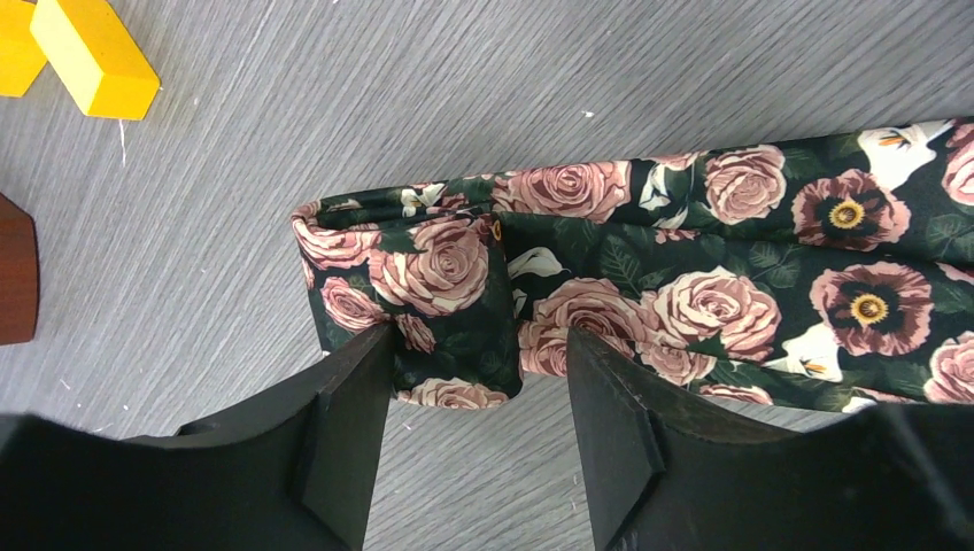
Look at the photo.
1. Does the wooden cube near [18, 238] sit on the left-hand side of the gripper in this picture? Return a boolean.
True
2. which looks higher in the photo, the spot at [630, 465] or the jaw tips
The jaw tips
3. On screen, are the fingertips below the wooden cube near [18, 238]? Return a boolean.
True
